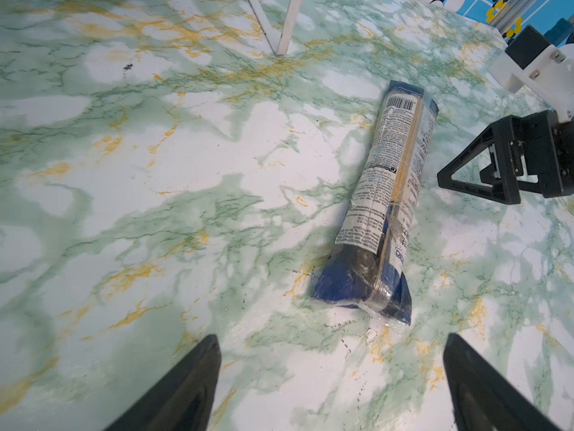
Prompt: More than 5 inches between the camera and the loose bag at x=384, y=193? Reply YES or NO.
Response: YES

Prompt: I'm checking: the point at x=512, y=379 further than 4.1 inches from the camera? Reply YES or NO.
Response: YES

Prompt: Camera-to-point at x=281, y=333 range? Use a full sentence.
Response: Seen from the camera, the point at x=281, y=333 lies at a depth of 7.5 inches.

Prompt: what depth is the point at x=309, y=233 at
Use a full sentence.
Response: The distance between the lens and the point at x=309, y=233 is 8.8 inches.

Prompt: Tell me the distance from the camera to the point at x=283, y=321. Use a full sentence.
Response: From the lens, the point at x=283, y=321 is about 7.6 inches away.

Prompt: How far does the point at x=459, y=116 lie from the point of view of this shot? Use a full sentence.
Response: The camera is separated from the point at x=459, y=116 by 14.0 inches.

Prompt: Please tell me the depth of the point at x=234, y=296 as seen from the camera. Tell me briefly.
Response: The point at x=234, y=296 sits 7.6 inches from the camera.

